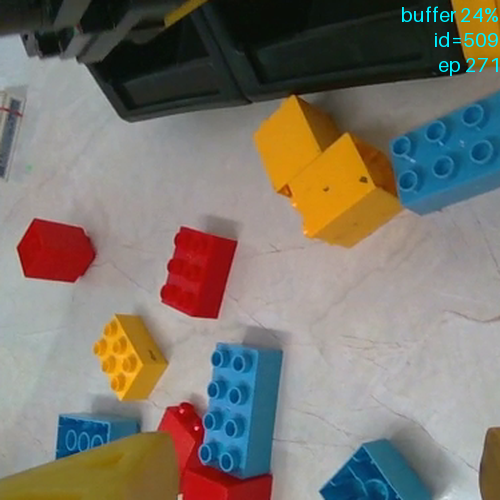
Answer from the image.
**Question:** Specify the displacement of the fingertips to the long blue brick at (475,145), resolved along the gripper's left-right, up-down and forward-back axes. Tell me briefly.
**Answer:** Roughly 5.8 cm right, 2.3 cm up and 13.4 cm forward.

